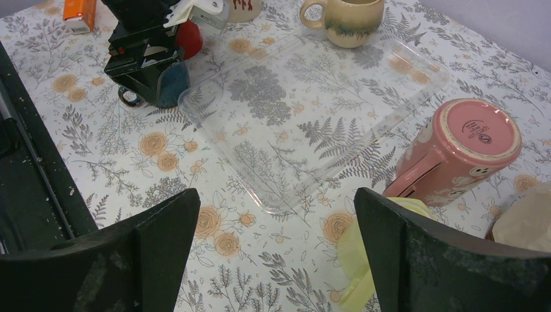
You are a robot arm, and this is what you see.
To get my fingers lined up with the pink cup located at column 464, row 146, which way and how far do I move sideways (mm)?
right: 182 mm

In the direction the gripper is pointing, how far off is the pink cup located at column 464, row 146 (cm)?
10.2 cm

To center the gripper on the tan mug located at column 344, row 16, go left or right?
right

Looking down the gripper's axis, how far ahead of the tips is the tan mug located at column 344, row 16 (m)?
0.367 m

